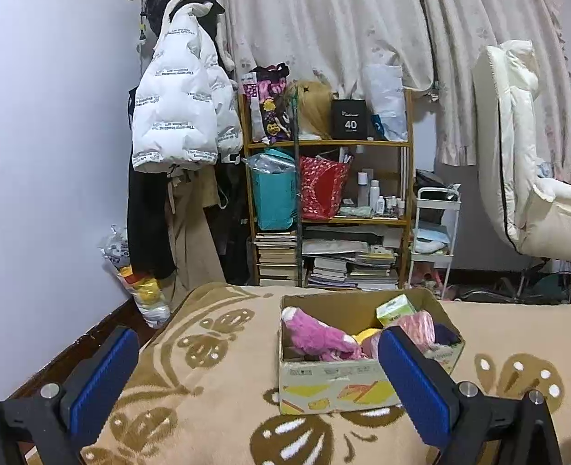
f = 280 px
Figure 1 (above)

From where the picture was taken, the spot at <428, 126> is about one hundred twenty-two centimetres away.
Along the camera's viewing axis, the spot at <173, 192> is one hundred seven centimetres out.
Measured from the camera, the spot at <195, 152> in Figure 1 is eighty-seven centimetres away.
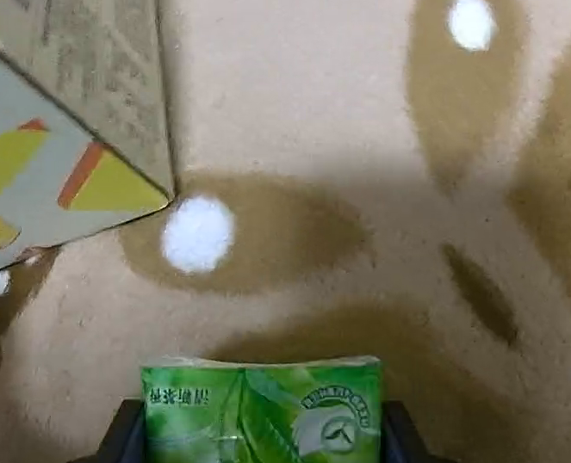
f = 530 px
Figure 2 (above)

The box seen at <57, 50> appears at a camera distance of thirteen centimetres.
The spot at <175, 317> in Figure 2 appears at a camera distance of seventeen centimetres.
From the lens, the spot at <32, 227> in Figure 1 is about seventy-four centimetres away.
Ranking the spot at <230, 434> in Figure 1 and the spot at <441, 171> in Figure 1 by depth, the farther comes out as the spot at <441, 171> in Figure 1.
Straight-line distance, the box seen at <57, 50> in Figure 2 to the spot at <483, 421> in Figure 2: fifteen centimetres.
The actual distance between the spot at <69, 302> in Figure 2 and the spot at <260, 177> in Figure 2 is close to nine centimetres.
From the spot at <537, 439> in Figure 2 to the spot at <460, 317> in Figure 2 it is four centimetres.
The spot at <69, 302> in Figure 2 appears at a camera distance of nineteen centimetres.
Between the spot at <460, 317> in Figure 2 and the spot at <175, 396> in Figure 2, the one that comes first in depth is the spot at <175, 396> in Figure 2.
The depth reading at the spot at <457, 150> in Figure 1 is one hundred ten centimetres.
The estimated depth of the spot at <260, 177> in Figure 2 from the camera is eighteen centimetres.
